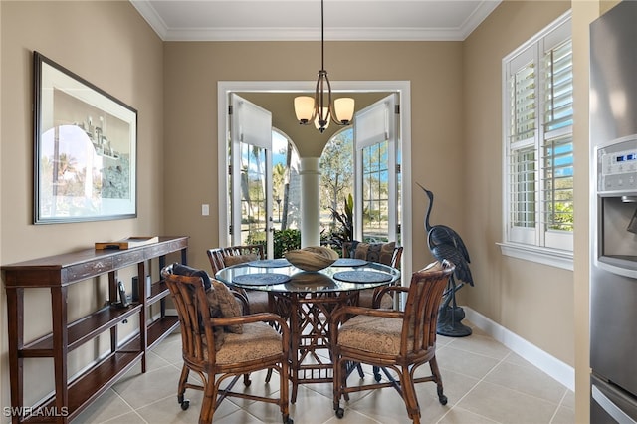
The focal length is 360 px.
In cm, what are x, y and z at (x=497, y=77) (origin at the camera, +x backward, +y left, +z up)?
(-323, -160, 120)

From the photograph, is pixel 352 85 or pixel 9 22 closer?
pixel 9 22

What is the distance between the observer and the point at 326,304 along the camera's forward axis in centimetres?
225

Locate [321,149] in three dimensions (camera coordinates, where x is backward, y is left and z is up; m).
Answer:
(-6.09, -0.06, 1.05)

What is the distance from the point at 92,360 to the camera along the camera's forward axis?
258cm

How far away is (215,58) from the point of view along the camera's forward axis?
381 cm

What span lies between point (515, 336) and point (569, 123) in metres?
1.72

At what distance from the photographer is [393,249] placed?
10.3ft

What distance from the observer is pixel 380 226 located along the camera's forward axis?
4117 mm

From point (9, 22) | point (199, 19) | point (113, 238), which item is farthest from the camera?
point (199, 19)

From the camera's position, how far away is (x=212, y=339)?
180cm

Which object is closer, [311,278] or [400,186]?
[311,278]

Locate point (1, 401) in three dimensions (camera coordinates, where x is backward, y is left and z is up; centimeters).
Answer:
(-176, 154, -92)

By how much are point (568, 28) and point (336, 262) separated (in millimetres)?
2245

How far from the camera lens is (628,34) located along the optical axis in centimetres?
110

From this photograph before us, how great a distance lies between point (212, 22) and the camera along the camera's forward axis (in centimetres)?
361

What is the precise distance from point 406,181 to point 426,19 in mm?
1619

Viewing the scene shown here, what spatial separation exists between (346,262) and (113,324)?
1.65 metres

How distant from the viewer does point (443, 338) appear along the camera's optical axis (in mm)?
3254

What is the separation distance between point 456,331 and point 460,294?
633 millimetres

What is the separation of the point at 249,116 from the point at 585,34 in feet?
10.7

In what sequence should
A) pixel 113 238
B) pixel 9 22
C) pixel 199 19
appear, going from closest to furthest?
pixel 9 22
pixel 113 238
pixel 199 19

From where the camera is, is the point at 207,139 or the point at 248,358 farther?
the point at 207,139
